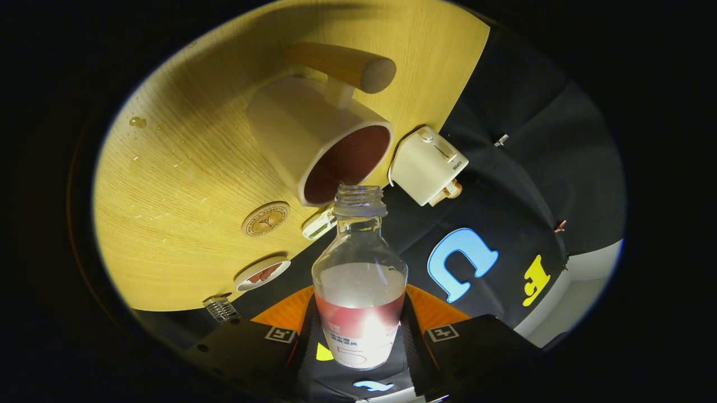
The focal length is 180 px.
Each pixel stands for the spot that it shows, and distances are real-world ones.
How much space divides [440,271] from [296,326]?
2.337ft

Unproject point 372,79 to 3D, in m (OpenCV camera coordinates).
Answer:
(0.004, -0.058, 0.054)

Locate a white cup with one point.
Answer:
(313,139)

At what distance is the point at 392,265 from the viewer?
100 millimetres

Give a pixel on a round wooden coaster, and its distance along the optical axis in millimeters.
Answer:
(266, 218), 261 millimeters

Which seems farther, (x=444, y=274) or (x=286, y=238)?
(x=444, y=274)

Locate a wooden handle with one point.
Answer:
(348,64)

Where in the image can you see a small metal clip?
(222, 307)

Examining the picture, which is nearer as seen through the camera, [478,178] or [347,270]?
[347,270]

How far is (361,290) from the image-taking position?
0.297ft

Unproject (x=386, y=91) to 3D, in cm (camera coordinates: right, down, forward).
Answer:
(3.4, -20.3, 22.2)

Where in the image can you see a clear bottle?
[359,280]

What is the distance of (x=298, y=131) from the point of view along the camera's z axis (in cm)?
8.1

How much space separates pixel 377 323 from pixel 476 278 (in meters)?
0.79

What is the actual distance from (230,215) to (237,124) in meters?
0.14

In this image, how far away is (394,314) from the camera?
3.85 inches

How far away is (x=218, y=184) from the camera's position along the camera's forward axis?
0.502ft

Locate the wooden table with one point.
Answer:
(178, 185)

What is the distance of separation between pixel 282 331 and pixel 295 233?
0.35 meters

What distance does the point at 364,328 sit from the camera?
90 millimetres

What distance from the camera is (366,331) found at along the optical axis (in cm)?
9.0

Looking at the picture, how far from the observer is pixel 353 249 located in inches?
3.92

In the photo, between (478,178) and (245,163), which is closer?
(245,163)
